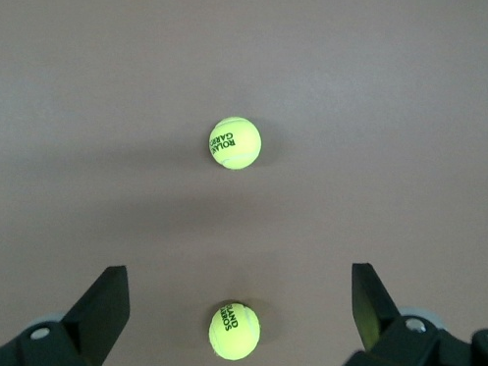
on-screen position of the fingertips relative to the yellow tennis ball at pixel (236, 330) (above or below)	above
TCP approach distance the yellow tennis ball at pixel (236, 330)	11.4 inches
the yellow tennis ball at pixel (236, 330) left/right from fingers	left: 0.9 inches
